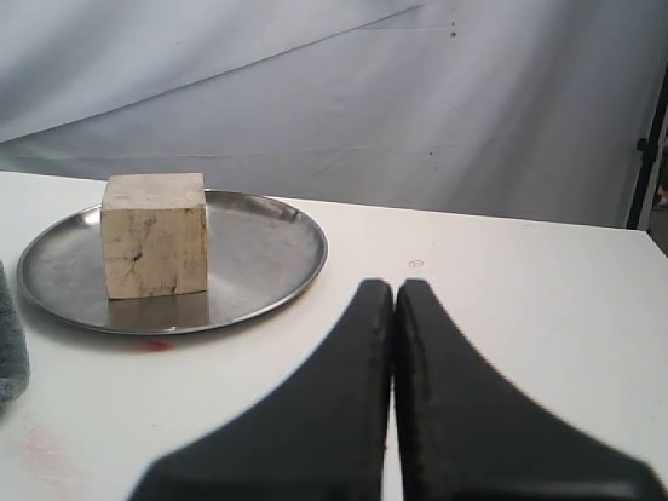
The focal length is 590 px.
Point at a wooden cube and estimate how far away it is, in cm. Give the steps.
Position in the image: (153, 234)
Edge pixels: (150, 174), (158, 296)
Span in pixels = sqrt((158 - 150)^2 + (296 - 174)^2) = 122 px
Real span ≈ 10.8 cm
Depth = focal length * real span / span in pixels = 590 * 10.8 / 122 = 52.2 cm
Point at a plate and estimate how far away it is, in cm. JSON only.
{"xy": [261, 253], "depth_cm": 57.8}
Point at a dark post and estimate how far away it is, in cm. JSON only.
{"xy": [667, 78], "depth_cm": 120.1}
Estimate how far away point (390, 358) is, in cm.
9.8
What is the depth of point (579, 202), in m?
1.319
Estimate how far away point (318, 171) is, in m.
1.272
